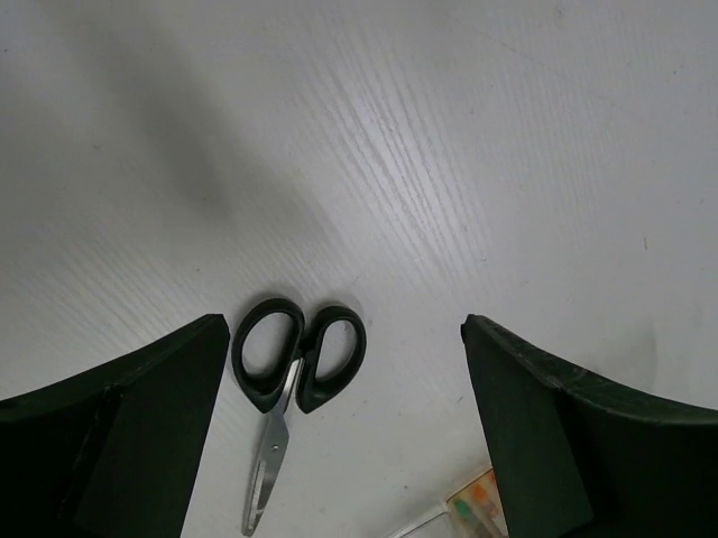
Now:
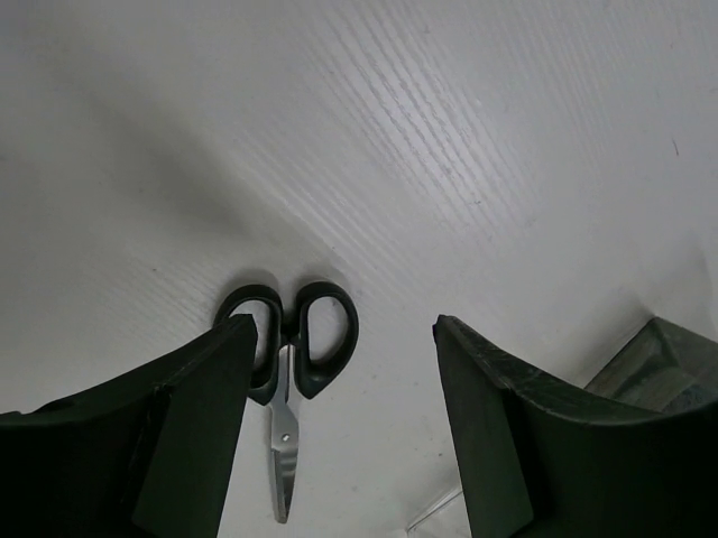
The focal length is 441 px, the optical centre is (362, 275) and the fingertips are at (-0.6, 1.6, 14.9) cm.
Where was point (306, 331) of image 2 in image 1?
[319, 349]
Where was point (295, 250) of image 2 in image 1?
[324, 274]
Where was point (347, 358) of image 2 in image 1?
[348, 380]
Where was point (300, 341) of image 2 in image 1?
[312, 357]
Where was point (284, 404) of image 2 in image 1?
[281, 414]
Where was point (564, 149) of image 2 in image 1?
[560, 228]
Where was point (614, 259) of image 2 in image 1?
[584, 328]
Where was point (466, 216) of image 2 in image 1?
[472, 270]
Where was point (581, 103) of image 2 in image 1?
[579, 192]
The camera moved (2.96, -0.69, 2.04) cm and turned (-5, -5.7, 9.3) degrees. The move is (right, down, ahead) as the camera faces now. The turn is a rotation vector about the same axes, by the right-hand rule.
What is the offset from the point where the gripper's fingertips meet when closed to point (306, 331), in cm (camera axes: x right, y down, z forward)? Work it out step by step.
Same point in image 1: (319, 349)
Lens distortion: small
With the camera's turn undone = (319, 349) rotated by (5, 5.7, -9.3) degrees = (372, 312)
Disparity in x = 372 - 306 = 66 px
Pixels from centre = 372 - 362 = 10 px
Depth = (focal length · move right - pixels from centre · move ahead) / disparity = (441 · 2.96 - 10 · 2.04) / 66 = (1305.36 - 20.4) / 66 = 1284.96 / 66 = 19.5 cm
Right of the camera = (x - centre x) · depth / focal length = (306 - 362) · 19.5 / 441 = -2.5 cm
Down from the camera = (y - centre y) · depth / focal length = (331 - 275) · 19.5 / 441 = 2.5 cm
Offset = (right, down, depth) - fingertips = (-2.5, 2.5, 19.5) - (-0.6, 1.6, 14.9) = (-1.9, 0.9, 4.6) cm
Would closing now pinch that exact spot? no
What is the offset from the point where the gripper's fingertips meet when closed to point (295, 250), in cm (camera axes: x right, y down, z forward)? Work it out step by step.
Same point in image 1: (324, 274)
Lens distortion: small
With the camera's turn undone = (324, 274) rotated by (5, 5.7, -9.3) degrees = (365, 238)
Disparity in x = 365 - 295 = 70 px
Pixels from centre = 365 - 362 = 3 px
Depth = (focal length · move right - pixels from centre · move ahead) / disparity = (441 · 2.96 - 3 · 2.04) / 70 = (1305.36 - 6.12) / 70 = 1299.24 / 70 = 18.6 cm
Right of the camera = (x - centre x) · depth / focal length = (295 - 362) · 18.6 / 441 = -2.8 cm
Down from the camera = (y - centre y) · depth / focal length = (250 - 275) · 18.6 / 441 = -1.1 cm
Offset = (right, down, depth) - fingertips = (-2.8, -1.1, 18.6) - (-0.6, 1.6, 14.9) = (-2.2, -2.7, 3.7) cm
Would closing now pinch that exact spot? no
